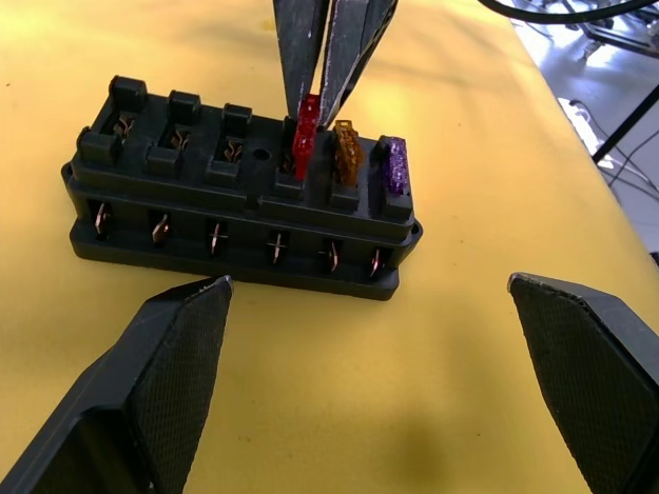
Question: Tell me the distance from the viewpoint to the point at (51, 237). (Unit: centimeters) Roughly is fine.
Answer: Looking through the camera, the point at (51, 237) is about 12 centimeters away.

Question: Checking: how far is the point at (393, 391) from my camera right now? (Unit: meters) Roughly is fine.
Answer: Along the camera's viewing axis, the point at (393, 391) is 0.11 meters out.

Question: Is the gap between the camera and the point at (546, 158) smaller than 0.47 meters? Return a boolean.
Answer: True

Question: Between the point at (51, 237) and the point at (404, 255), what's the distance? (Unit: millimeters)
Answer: A straight line from the point at (51, 237) to the point at (404, 255) would be 100 millimeters long.

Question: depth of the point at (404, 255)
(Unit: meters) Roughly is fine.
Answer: The point at (404, 255) sits 0.12 meters from the camera.

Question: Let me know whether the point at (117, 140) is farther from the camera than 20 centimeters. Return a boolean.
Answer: False

